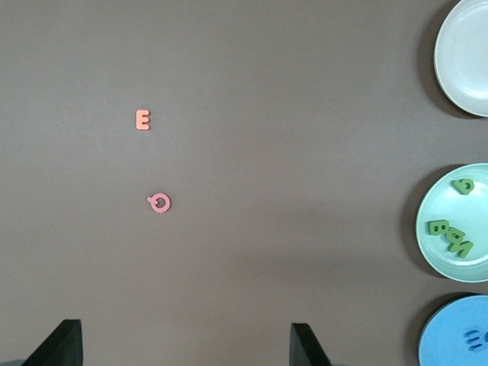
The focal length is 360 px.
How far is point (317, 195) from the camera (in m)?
0.60
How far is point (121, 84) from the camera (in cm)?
58.1
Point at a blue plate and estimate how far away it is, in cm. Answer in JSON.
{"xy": [459, 343], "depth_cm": 62.0}
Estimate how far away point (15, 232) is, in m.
0.61
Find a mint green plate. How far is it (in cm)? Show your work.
Location: (471, 213)
Edge pixels: (457, 168), (457, 280)
Span in pixels = 280 − 168 = 112 px
Actual span ≈ 18.6 cm
Depth = focal length × actual span / span in pixels = 360 × 18.6 / 112 = 59.8 cm
